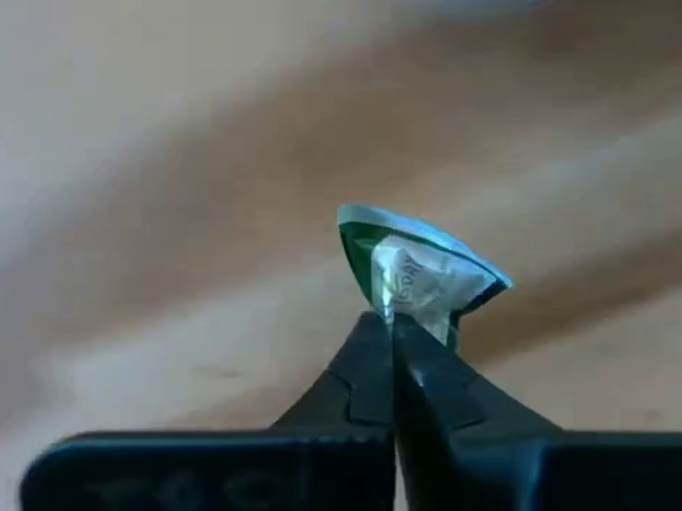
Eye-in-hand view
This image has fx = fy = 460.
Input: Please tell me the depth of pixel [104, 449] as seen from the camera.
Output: Estimated at 0.035 m.
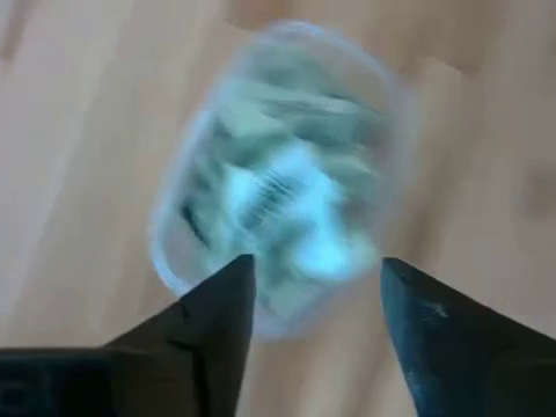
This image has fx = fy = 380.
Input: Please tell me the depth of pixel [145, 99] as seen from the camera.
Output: Estimated at 0.209 m.
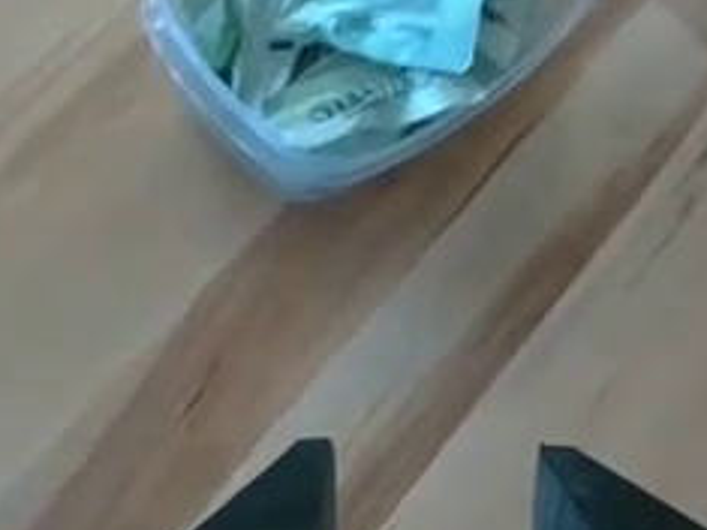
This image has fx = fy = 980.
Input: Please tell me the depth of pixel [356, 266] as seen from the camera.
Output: Estimated at 0.320 m.
